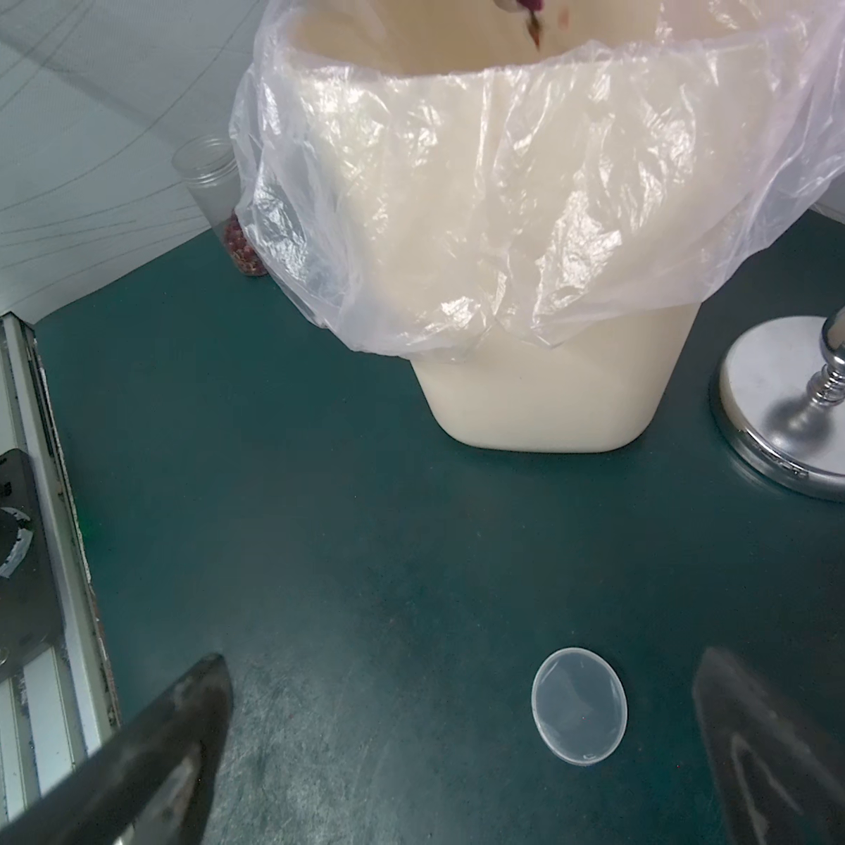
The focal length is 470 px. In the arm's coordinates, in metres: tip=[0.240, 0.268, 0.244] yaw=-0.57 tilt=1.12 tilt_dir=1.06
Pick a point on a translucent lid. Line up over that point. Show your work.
Translucent lid: pixel (577, 688)
Spot straight below the gripper: (507, 758)
Offset right in the image ~ 0.045 m
Offset up in the image ~ 0.034 m
Image right, in the arm's axes = (cos(yaw), sin(yaw)) = (cos(-0.57), sin(-0.57)) = (0.842, -0.540)
Image up, in the arm's axes = (-sin(yaw), cos(yaw)) = (0.540, 0.842)
Move = offset right * image right + offset up * image up = 0.045 * (0.842, -0.540) + 0.034 * (0.540, 0.842) = (0.056, 0.004) m
New position = tip + move = (0.240, 0.268) + (0.056, 0.004) = (0.296, 0.272) m
Length of the move = sqrt(0.056**2 + 0.004**2) = 0.056 m
Lined up before the move (within 0.02 m)? 0.056 >= 0.02, so no
